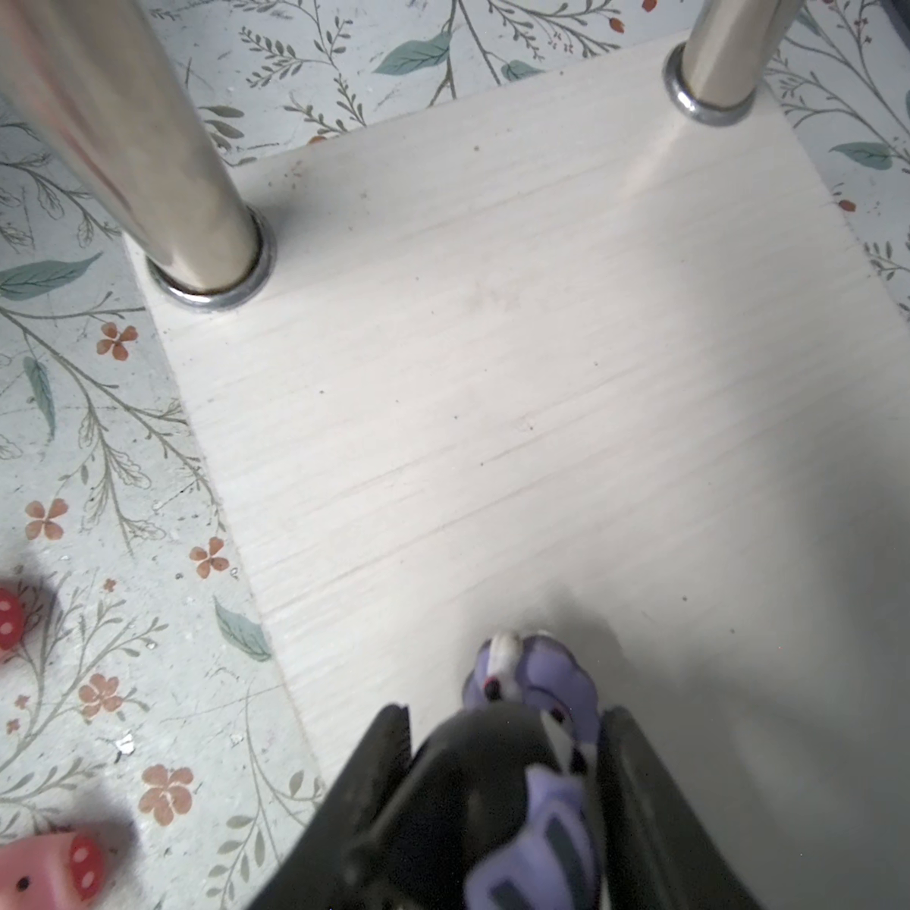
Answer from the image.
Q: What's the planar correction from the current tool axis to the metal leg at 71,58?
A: The offset is 6.2 cm to the left and 10.1 cm up.
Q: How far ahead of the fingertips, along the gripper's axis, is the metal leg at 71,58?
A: Approx. 2.8 cm.
